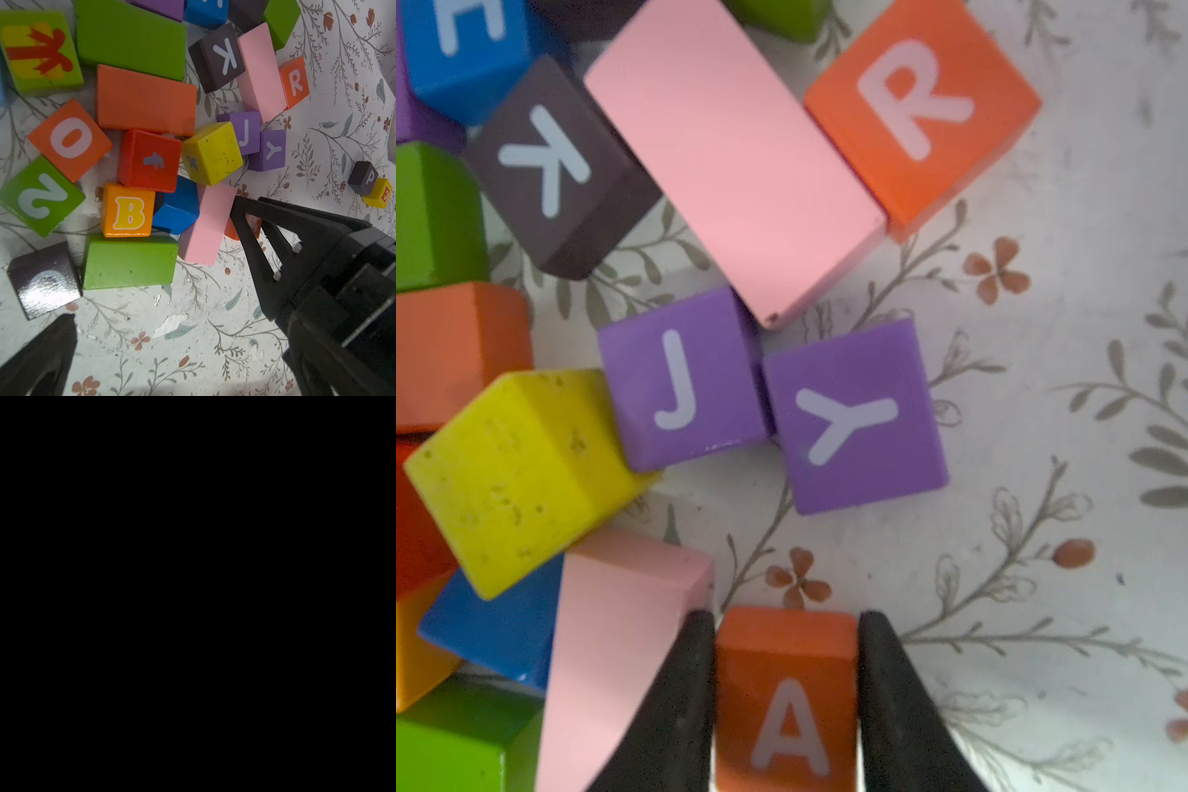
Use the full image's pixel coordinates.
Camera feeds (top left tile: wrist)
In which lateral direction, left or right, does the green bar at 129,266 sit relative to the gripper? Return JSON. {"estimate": "left"}
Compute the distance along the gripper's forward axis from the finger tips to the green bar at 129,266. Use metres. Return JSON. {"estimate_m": 0.046}
